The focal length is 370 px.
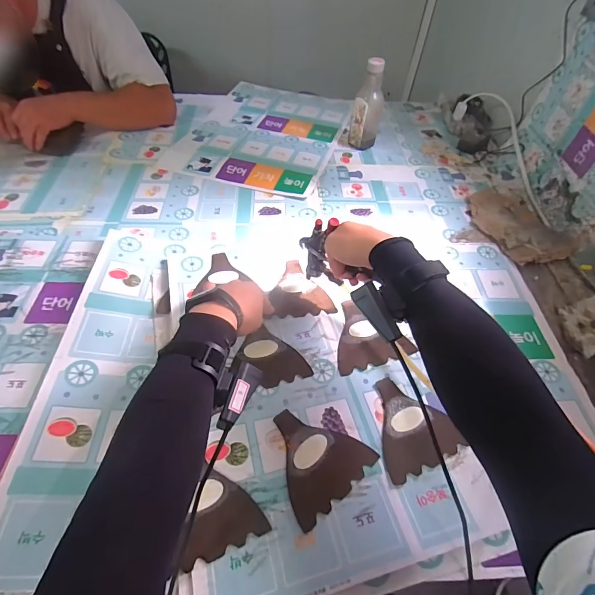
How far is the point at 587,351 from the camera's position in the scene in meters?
0.553

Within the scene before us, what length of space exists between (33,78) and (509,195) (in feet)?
3.740

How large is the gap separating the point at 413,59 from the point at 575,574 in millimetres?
1611

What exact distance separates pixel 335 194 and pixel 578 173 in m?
0.464

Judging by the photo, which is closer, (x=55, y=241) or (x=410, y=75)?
(x=55, y=241)

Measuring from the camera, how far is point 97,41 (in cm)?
85.2

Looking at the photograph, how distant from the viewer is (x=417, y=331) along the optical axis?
0.379 m

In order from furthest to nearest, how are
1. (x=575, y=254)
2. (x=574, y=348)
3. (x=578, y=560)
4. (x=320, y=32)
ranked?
1. (x=320, y=32)
2. (x=575, y=254)
3. (x=574, y=348)
4. (x=578, y=560)

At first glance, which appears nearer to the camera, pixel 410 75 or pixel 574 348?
pixel 574 348

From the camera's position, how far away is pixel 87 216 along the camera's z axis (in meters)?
0.731

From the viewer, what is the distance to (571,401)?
20.56 inches

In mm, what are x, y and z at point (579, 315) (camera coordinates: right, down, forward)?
(462, 30, 600)

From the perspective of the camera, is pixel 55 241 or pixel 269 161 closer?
pixel 55 241

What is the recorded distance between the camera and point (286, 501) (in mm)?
428

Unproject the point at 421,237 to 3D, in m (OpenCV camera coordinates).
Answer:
(0.247, -0.120, 0.730)

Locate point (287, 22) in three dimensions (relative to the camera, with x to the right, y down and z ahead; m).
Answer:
(-0.037, -1.040, 1.380)

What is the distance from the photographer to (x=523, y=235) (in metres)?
0.704

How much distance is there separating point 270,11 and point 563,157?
1.186 meters

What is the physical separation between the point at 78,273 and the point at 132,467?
476 millimetres

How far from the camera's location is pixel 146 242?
0.677 m

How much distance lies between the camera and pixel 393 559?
15.60 inches

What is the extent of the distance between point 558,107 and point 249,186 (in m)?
0.660

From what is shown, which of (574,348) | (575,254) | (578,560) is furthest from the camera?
(575,254)
